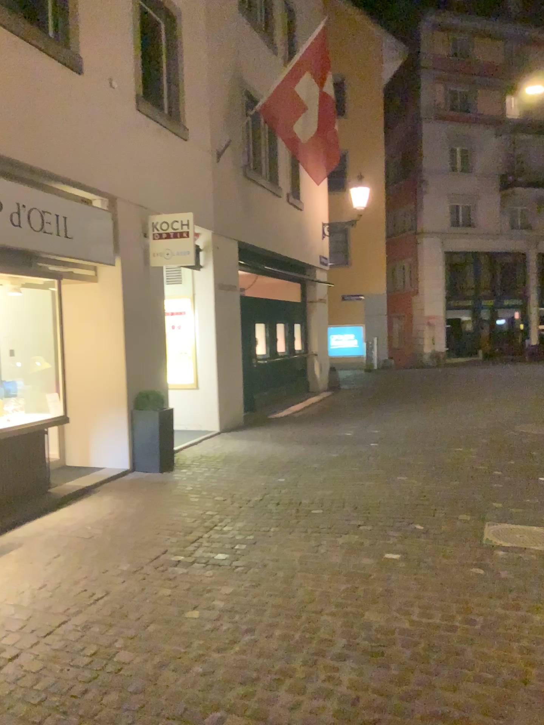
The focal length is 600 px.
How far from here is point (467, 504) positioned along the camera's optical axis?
196 inches

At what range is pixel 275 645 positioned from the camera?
2.97 meters

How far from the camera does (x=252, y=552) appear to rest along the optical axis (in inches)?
167

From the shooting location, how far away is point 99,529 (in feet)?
15.9

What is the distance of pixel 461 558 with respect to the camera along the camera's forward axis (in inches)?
154

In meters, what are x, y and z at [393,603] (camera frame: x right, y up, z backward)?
(0.68, -1.38, -3.33)

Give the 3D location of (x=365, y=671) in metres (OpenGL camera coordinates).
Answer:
(0.43, -1.43, -2.71)

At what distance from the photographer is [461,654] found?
279 cm

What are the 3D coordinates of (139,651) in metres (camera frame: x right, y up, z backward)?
(-0.66, -1.49, -3.02)

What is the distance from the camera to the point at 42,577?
3.97m

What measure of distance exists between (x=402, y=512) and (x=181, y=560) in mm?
1833

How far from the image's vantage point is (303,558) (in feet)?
13.4

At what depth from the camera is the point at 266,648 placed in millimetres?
2953

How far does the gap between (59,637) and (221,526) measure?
1.77 metres
